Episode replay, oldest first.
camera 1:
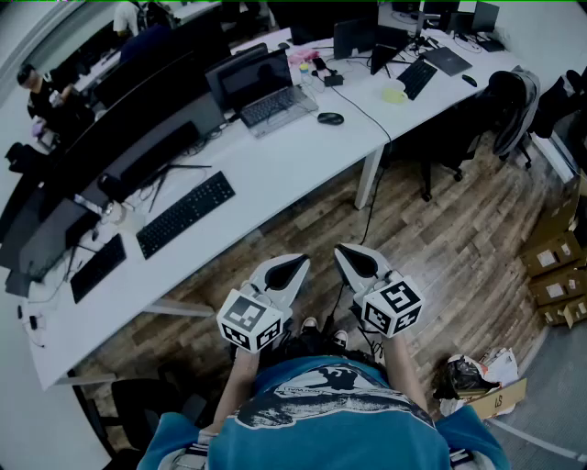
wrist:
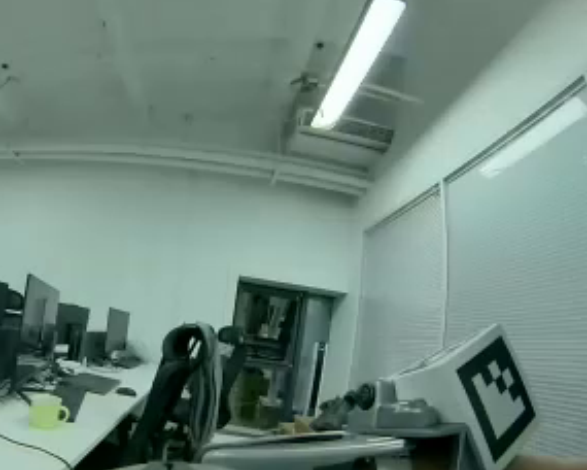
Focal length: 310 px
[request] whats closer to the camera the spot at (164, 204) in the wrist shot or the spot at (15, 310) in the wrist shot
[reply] the spot at (15, 310) in the wrist shot
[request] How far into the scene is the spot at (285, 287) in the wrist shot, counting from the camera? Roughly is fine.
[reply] 334 centimetres
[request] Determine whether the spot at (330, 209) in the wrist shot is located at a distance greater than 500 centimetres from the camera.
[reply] nope
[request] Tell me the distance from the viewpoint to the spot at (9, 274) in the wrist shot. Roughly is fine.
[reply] 232 centimetres
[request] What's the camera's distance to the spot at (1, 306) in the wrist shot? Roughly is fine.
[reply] 95 centimetres
